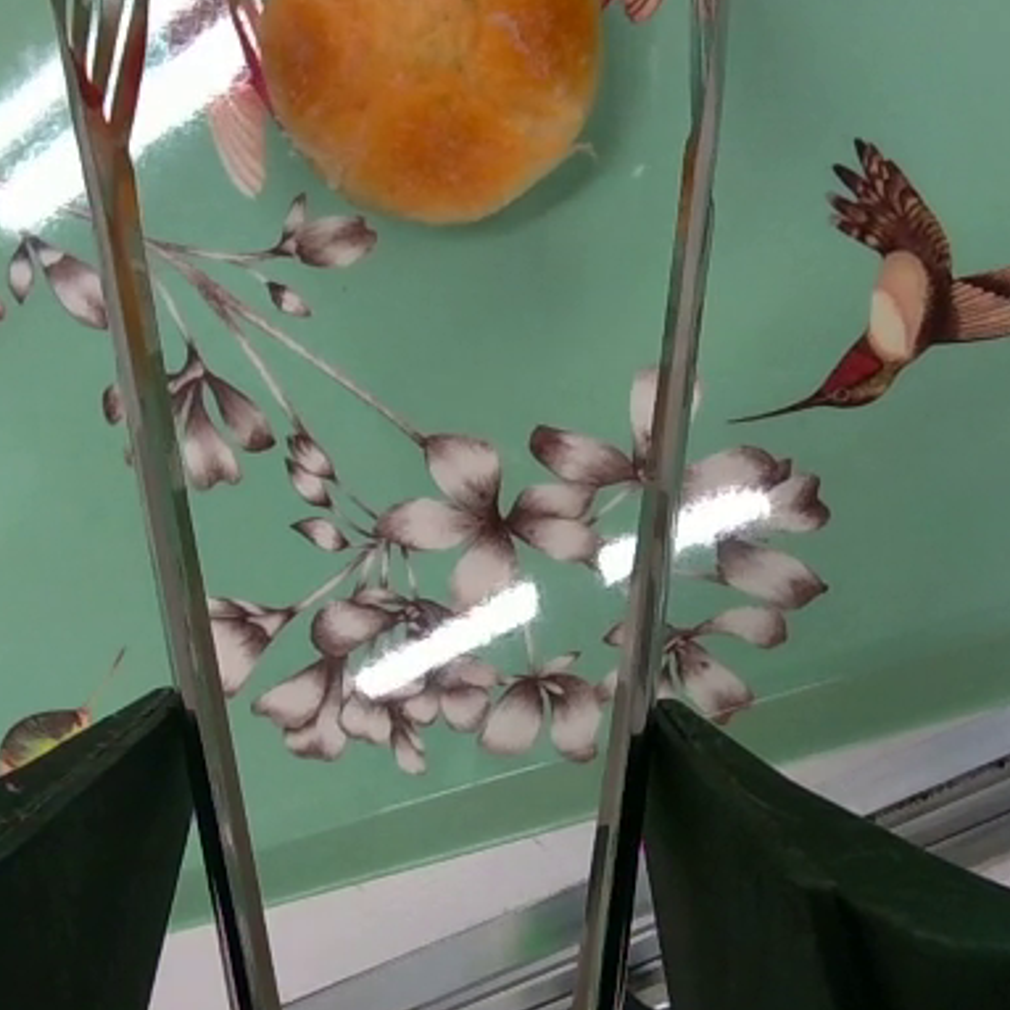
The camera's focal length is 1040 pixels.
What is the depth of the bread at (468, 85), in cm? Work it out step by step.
Physical size ≈ 6.6 cm
Opposite edges: (267, 85), (597, 85)
Size in pixels = 597 − 267 = 330 px
Depth = focal length × physical size ÷ size in pixels = 1040 × 6.6 ÷ 330 = 20.8 cm
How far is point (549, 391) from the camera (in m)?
0.253
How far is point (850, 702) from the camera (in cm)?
27.5
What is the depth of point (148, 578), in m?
0.285
